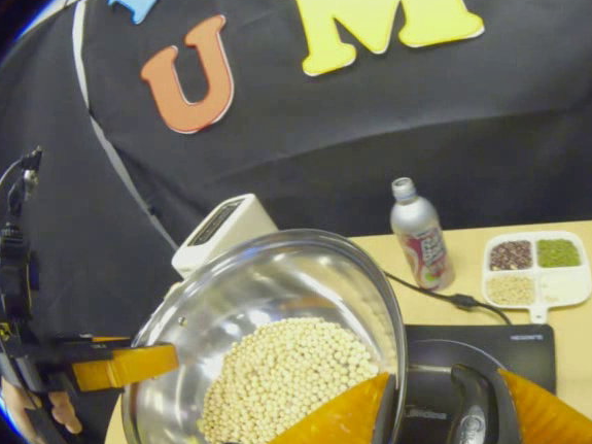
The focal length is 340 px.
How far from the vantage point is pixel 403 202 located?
0.418 m

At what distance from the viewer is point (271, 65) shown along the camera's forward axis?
665mm

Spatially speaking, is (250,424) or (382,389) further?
(250,424)

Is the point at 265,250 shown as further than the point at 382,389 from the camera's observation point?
Yes

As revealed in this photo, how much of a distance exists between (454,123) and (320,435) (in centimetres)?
61.2

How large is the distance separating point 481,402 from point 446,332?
27.4 centimetres

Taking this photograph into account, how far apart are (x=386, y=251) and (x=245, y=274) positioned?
1.196ft

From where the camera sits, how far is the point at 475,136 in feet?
1.772

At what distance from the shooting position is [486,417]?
9.1 centimetres

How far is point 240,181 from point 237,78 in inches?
12.14

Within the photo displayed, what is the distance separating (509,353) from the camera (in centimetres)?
27.0

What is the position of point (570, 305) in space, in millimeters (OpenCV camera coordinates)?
(342, 123, 303)

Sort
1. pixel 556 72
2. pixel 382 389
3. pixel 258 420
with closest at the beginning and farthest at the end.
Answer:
pixel 382 389 → pixel 258 420 → pixel 556 72

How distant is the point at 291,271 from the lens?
0.307 m

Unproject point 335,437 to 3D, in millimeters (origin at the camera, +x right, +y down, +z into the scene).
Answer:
(5, 76, 85)

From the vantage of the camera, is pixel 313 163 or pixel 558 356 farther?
pixel 313 163

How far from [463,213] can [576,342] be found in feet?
1.433

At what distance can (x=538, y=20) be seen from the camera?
348 mm

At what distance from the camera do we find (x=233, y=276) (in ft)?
1.101

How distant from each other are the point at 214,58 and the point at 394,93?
18.55 inches

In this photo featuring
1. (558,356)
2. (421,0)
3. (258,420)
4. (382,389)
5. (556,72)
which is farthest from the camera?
(421,0)

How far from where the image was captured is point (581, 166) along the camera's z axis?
446mm

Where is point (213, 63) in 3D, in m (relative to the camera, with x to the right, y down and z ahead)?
(-0.253, -0.433, 0.728)
